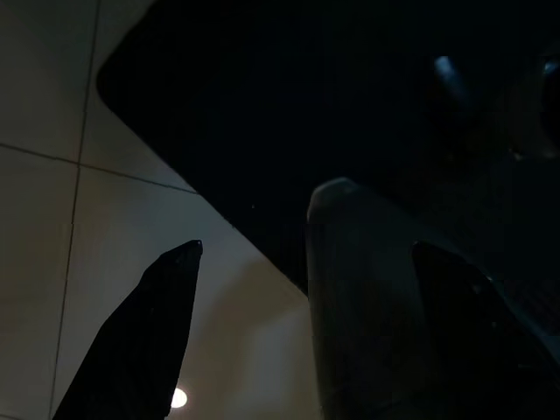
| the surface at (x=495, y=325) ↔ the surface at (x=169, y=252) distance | 8 centimetres. |
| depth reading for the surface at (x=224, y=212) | 61 centimetres. |
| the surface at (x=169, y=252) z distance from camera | 10 centimetres. |
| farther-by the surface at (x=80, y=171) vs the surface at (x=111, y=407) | 54 centimetres. |
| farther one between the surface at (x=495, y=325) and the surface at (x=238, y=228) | The surface at (x=238, y=228). |
